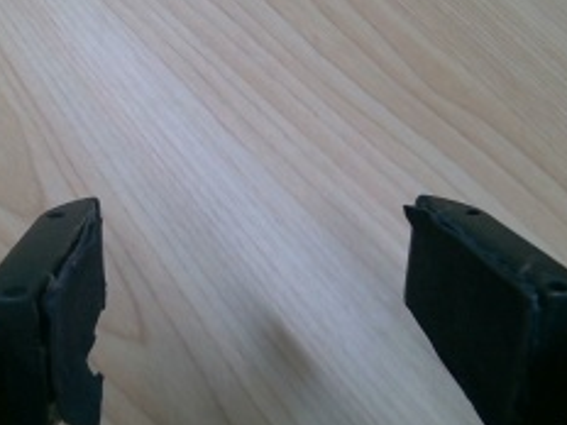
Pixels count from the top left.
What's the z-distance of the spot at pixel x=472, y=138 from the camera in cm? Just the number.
18.1
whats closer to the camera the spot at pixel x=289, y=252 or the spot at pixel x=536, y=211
spot at pixel x=289, y=252
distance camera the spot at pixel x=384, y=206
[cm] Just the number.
16.5
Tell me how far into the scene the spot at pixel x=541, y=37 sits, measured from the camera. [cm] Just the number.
21.1
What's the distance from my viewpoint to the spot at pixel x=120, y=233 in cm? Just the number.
13.8
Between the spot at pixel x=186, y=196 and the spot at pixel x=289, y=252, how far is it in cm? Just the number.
3.3
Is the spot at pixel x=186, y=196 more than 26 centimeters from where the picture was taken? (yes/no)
no
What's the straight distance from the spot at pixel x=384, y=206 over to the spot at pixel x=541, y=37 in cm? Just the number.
10.2
